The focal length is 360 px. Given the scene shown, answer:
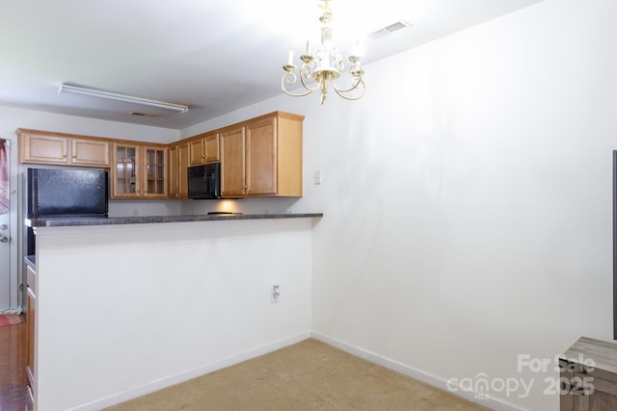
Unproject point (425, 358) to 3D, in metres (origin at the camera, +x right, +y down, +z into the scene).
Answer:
(0.84, 1.10, 2.60)

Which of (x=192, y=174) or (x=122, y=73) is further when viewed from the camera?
(x=192, y=174)

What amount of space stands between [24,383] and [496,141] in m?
3.54

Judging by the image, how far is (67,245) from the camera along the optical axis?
2094 millimetres

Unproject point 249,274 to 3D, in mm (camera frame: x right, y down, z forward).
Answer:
(-485, 568, 2977)

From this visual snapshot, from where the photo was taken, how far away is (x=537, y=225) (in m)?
2.08

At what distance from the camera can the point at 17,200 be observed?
14.3 ft

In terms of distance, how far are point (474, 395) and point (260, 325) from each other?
165cm

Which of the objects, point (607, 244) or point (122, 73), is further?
point (122, 73)

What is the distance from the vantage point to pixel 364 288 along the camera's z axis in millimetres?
3021

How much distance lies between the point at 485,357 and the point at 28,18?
140 inches

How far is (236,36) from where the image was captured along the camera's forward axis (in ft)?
8.18

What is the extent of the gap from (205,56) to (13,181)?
3186 mm

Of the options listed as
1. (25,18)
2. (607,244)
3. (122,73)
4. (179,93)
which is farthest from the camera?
(179,93)

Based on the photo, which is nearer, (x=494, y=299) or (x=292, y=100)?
(x=494, y=299)

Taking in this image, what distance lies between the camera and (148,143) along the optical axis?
506cm

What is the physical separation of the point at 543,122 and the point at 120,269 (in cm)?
267

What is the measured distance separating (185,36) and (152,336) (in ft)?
6.75

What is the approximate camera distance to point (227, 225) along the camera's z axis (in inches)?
111

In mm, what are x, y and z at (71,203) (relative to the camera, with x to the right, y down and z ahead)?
(-2623, -21, 4031)

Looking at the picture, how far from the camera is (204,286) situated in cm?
270

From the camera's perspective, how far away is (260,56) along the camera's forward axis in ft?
9.33

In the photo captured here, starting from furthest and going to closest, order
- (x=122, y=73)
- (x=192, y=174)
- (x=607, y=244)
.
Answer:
(x=192, y=174) → (x=122, y=73) → (x=607, y=244)
